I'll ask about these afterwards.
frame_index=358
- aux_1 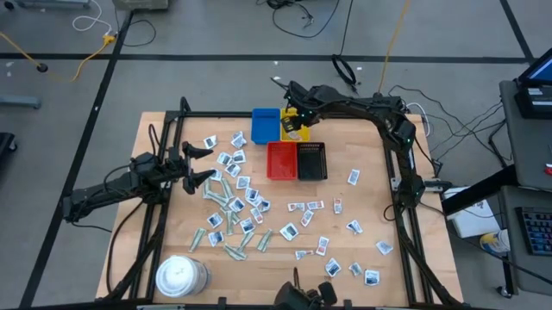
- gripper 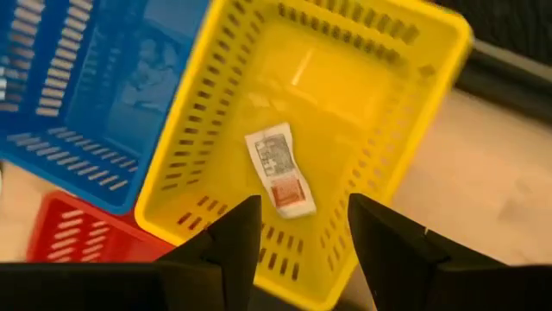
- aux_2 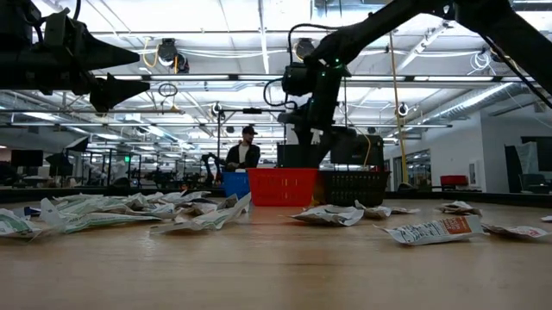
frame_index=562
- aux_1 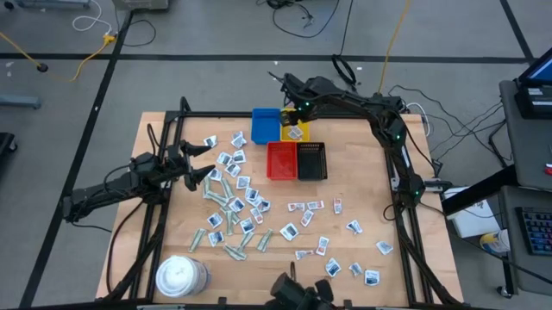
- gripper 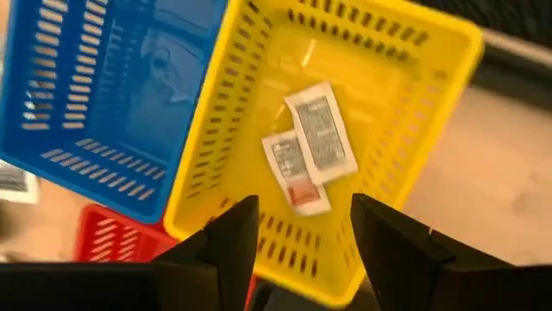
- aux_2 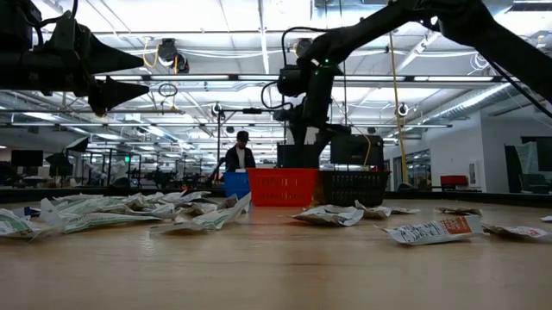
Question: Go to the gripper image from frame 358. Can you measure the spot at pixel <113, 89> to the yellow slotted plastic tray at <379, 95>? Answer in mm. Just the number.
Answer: 183

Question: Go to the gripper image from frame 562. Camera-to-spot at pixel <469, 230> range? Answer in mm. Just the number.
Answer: 186

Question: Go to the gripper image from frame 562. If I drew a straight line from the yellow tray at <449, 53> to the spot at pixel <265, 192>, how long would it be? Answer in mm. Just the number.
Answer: 136

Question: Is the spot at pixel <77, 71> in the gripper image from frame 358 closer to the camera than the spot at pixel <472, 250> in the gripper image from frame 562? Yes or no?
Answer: no

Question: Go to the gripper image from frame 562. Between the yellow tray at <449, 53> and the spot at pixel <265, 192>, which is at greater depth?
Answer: spot at pixel <265, 192>

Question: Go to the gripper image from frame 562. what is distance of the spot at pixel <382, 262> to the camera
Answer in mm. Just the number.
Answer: 80

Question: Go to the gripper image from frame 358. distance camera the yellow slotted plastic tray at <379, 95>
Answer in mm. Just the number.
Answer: 174

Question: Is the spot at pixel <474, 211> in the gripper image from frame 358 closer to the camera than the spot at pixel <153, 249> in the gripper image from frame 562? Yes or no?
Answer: yes

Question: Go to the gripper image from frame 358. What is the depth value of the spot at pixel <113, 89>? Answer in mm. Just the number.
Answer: 198

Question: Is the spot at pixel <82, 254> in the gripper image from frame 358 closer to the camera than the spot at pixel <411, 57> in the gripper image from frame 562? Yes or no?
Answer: no

